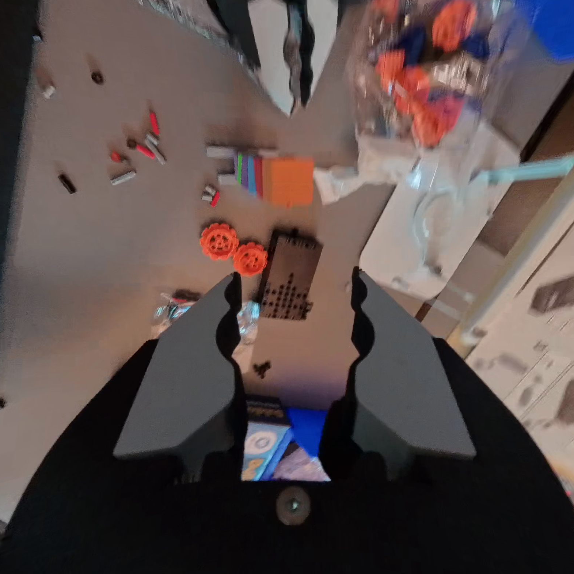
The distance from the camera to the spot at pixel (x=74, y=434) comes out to 6.4 centimeters.
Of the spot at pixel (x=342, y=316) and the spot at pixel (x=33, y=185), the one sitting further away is the spot at pixel (x=342, y=316).
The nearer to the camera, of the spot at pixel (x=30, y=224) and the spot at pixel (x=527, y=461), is the spot at pixel (x=527, y=461).
